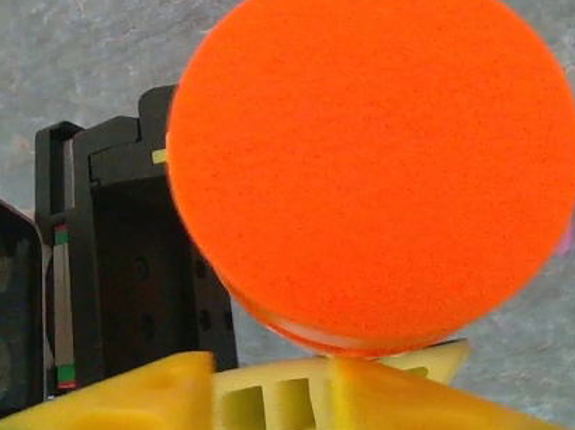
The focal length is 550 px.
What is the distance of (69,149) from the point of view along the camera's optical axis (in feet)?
0.49

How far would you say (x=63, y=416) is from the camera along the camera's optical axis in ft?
0.23

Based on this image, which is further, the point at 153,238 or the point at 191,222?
the point at 153,238

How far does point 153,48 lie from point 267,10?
15.07 inches

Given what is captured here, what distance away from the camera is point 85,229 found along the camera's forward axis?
13.6 cm

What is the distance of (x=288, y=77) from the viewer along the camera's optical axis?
0.07 m

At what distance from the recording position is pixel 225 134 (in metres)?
0.07

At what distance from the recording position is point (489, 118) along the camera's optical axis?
6.4 centimetres

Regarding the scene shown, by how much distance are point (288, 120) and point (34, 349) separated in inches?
2.72

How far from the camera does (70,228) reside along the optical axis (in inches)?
5.42

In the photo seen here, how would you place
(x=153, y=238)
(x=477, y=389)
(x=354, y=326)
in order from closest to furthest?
(x=354, y=326) → (x=153, y=238) → (x=477, y=389)

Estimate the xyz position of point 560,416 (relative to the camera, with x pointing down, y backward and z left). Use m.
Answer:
(0.108, -0.306, -0.146)

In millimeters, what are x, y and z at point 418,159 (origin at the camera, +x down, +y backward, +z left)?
(-6, -63, -15)

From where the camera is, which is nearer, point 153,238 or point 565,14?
point 153,238

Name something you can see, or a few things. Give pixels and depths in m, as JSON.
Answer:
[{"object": "cap", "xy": [371, 149], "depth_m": 0.063}]

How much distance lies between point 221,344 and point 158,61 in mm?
319

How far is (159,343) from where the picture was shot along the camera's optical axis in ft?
0.48
